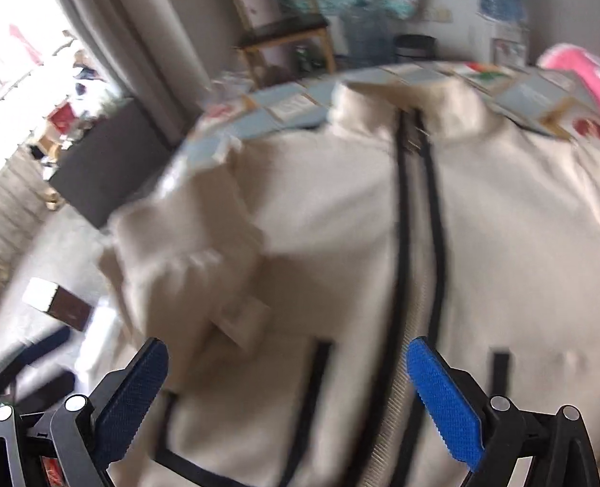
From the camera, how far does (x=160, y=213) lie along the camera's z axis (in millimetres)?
179

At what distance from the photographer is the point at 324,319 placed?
0.626ft

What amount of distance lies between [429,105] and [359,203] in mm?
162

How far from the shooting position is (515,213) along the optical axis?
0.196 meters

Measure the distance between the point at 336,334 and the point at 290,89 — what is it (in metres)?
0.389

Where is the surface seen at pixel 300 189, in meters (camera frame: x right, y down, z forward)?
(0.001, -0.051, 0.275)

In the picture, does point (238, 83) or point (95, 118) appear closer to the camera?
point (95, 118)

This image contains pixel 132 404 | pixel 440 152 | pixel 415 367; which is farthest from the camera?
pixel 440 152

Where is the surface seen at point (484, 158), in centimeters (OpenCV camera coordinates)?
(17.9, -8.5, 23.9)

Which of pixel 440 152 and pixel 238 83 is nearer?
pixel 440 152

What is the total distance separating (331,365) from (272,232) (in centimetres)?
12.4

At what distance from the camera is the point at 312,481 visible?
123 mm

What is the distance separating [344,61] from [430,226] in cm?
167.7

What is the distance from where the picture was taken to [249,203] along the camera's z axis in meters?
0.282

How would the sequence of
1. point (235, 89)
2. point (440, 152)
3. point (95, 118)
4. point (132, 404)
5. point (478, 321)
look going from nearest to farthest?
point (132, 404) → point (478, 321) → point (440, 152) → point (95, 118) → point (235, 89)

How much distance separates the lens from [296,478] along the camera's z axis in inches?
4.96

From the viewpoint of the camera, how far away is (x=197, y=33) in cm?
130.7

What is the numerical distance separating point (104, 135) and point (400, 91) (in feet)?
4.419

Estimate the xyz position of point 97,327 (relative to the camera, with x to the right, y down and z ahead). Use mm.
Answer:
(-199, 80, 232)

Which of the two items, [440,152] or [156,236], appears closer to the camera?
[156,236]

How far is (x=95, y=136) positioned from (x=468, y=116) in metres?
1.429

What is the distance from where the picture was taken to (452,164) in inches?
9.70

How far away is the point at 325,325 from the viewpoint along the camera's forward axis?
189 mm
